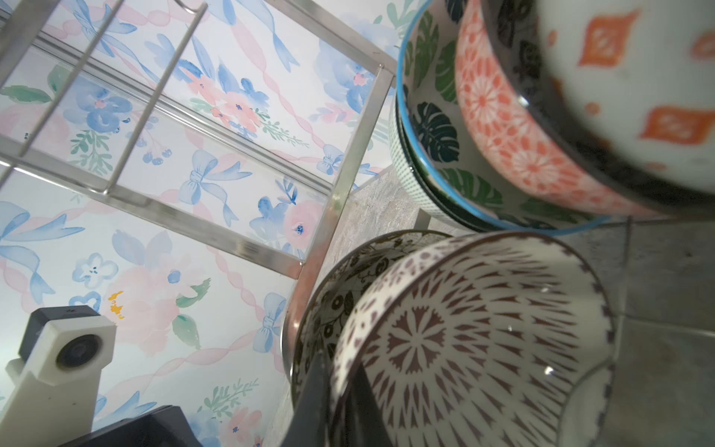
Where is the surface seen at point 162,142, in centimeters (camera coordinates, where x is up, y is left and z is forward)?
(19.6, 45.1, 64.4)

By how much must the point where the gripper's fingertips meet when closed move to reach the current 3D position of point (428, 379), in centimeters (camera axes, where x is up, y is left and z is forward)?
(-2.2, -4.6, 2.9)

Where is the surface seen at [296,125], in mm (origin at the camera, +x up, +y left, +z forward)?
(206, 93, 560)

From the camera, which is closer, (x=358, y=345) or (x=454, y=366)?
(x=358, y=345)

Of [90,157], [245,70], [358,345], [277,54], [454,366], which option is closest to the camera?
[358,345]

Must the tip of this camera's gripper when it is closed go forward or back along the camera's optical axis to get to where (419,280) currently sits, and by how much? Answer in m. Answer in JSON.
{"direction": "back", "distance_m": 0.027}

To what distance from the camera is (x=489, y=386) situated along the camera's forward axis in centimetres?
12.1

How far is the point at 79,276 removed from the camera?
54.0 centimetres

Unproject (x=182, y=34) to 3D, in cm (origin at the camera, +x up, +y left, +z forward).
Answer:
(31.5, 27.4, 44.2)

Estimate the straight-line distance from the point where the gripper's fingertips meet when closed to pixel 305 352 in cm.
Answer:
1.7

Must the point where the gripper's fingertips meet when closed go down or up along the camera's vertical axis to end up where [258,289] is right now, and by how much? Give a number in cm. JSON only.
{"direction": "down", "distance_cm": 11.5}

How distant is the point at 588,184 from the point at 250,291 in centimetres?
69.5

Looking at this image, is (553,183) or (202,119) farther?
(202,119)

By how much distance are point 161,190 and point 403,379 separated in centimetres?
70.9

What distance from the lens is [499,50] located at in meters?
0.068

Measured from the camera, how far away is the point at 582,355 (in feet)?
0.334

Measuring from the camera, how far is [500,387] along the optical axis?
4.69 inches

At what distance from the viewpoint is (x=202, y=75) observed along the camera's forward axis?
52.2 cm

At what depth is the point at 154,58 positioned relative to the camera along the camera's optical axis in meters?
0.526

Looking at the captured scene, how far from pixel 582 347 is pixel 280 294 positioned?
66.2cm

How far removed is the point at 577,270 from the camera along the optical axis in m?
0.090

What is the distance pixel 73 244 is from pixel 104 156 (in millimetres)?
202

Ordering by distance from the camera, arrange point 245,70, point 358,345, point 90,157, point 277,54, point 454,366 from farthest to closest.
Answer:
point 90,157 → point 245,70 → point 277,54 → point 454,366 → point 358,345

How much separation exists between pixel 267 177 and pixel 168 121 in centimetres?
27.9

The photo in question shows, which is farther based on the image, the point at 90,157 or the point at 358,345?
the point at 90,157

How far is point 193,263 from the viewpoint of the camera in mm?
626

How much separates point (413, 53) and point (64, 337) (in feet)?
0.795
